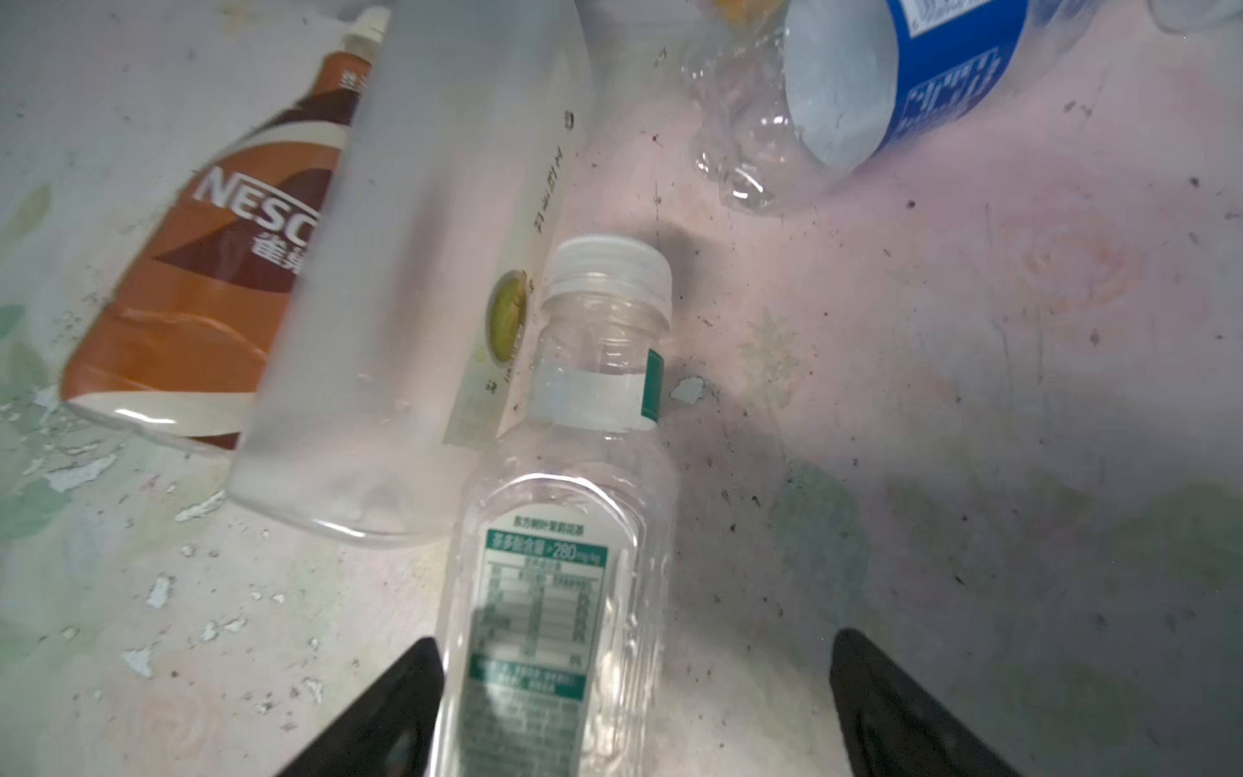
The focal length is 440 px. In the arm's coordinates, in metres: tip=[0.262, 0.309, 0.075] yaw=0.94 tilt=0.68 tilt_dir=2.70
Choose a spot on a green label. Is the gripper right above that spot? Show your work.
Green label: at (653, 357)
Where the gripper would land: (629, 652)
Error right in the image ≈ 0.005 m
Error up in the image ≈ 0.069 m
Image right, in the arm's axes = (cos(yaw), sin(yaw)) = (cos(0.94), sin(0.94)) = (0.590, 0.808)
Image up, in the arm's axes = (-sin(yaw), cos(yaw)) = (-0.808, 0.590)
Move = error right × image right + error up × image up = 0.005 × (0.590, 0.808) + 0.069 × (-0.808, 0.590) = (-0.053, 0.045) m
New position = tip + move = (0.262, 0.309) + (-0.053, 0.045) = (0.209, 0.354) m
Distance to move = √((-0.053)² + 0.045²) = 0.070 m
Lined up (within 0.02 m)? 0.070 ≥ 0.02, so no
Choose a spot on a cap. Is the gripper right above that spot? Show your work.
Cap: at (615, 265)
Where the gripper would land: (629, 652)
Error right in the image ≈ -0.005 m
Error up in the image ≈ 0.094 m
Image right, in the arm's axes = (cos(yaw), sin(yaw)) = (cos(0.94), sin(0.94)) = (0.590, 0.808)
Image up, in the arm's axes = (-sin(yaw), cos(yaw)) = (-0.808, 0.590)
Move = error right × image right + error up × image up = -0.005 × (0.590, 0.808) + 0.094 × (-0.808, 0.590) = (-0.079, 0.051) m
New position = tip + move = (0.262, 0.309) + (-0.079, 0.051) = (0.183, 0.360) m
Distance to move = √((-0.079)² + 0.051²) = 0.094 m
Lined up (within 0.02 m)? 0.094 ≥ 0.02, so no
